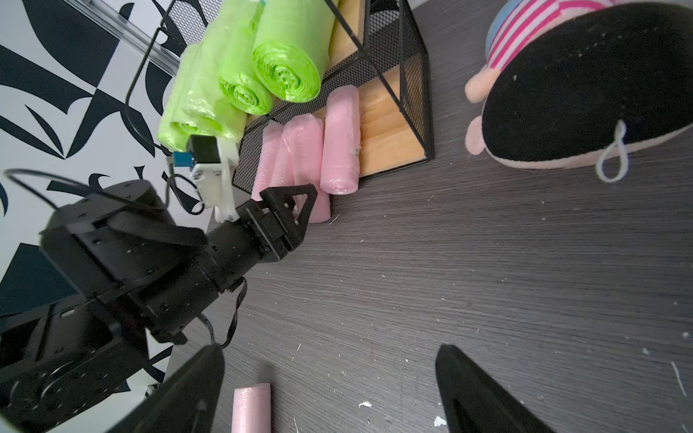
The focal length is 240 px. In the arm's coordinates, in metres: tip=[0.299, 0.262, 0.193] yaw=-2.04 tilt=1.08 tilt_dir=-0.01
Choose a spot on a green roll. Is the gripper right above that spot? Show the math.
Green roll: pixel (294, 30)
Going straight down, the gripper lands at: (463, 350)
Error right in the picture ≈ -0.009 m
Error up in the picture ≈ 0.173 m
Picture right, in the arm's axes = (cos(yaw), sin(yaw)) = (cos(-2.04), sin(-2.04)) = (-0.452, -0.892)
Picture up, in the arm's axes = (-sin(yaw), cos(yaw)) = (0.892, -0.452)
Move = error right * picture right + error up * picture up = -0.009 * (-0.452, -0.892) + 0.173 * (0.892, -0.452) = (0.158, -0.070) m
Target = tip + move = (0.299, 0.262) + (0.158, -0.070) = (0.457, 0.192) m
Distance to move = sqrt(0.158^2 + (-0.070)^2) = 0.173 m
Lined up (within 0.02 m)? 0.173 >= 0.02, so no
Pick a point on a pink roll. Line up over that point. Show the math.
Pink roll: pixel (340, 163)
Going straight down, the gripper lands at: (463, 350)
Error right in the picture ≈ -0.085 m
Error up in the picture ≈ 0.196 m
Picture right, in the arm's axes = (cos(yaw), sin(yaw)) = (cos(-2.04), sin(-2.04)) = (-0.452, -0.892)
Picture up, in the arm's axes = (-sin(yaw), cos(yaw)) = (0.892, -0.452)
Move = error right * picture right + error up * picture up = -0.085 * (-0.452, -0.892) + 0.196 * (0.892, -0.452) = (0.213, -0.013) m
Target = tip + move = (0.299, 0.262) + (0.213, -0.013) = (0.512, 0.249) m
Distance to move = sqrt(0.213^2 + (-0.013)^2) = 0.213 m
Lined up already (within 0.02 m)? 0.213 >= 0.02, so no
